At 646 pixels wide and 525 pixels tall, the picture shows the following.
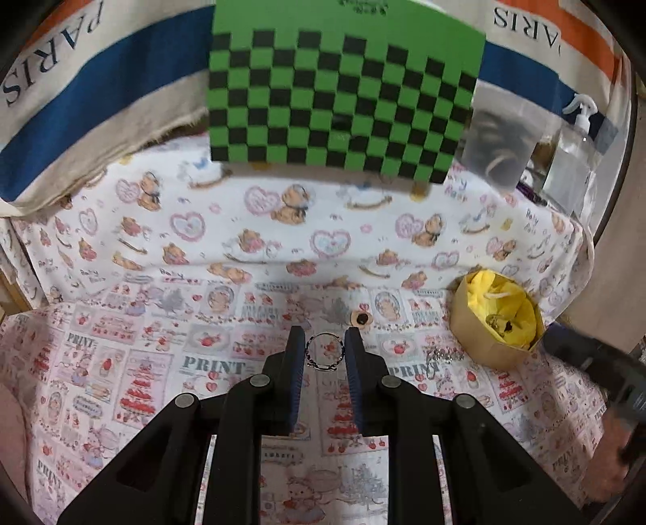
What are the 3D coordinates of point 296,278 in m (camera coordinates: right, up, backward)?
(-0.026, -0.009, -0.258)

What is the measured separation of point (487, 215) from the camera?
0.216m

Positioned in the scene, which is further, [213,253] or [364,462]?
[213,253]

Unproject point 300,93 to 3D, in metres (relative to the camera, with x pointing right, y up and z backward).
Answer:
(-0.012, 0.105, -0.120)

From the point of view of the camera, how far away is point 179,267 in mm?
234

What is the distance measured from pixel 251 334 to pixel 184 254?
10.3 cm

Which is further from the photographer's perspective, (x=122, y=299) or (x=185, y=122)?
(x=122, y=299)

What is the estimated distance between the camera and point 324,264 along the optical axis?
0.245 m

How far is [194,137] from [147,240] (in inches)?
4.38

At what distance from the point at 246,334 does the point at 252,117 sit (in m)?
0.172

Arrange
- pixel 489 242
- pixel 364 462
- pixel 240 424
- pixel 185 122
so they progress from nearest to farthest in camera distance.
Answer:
pixel 240 424, pixel 364 462, pixel 185 122, pixel 489 242

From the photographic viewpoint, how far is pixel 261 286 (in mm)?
252

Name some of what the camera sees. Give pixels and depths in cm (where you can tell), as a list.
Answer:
- printed cloth (161, 363): 16.7 cm
- silvery chain (444, 355)
- spray bottle (573, 153)
- clear container (496, 145)
- thin beaded ring bracelet (325, 351)

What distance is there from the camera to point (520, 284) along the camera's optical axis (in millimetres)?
293

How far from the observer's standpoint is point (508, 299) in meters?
0.244

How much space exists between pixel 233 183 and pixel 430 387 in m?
0.238

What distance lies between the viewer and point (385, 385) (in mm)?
75

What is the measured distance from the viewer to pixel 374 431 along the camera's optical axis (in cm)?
6.5
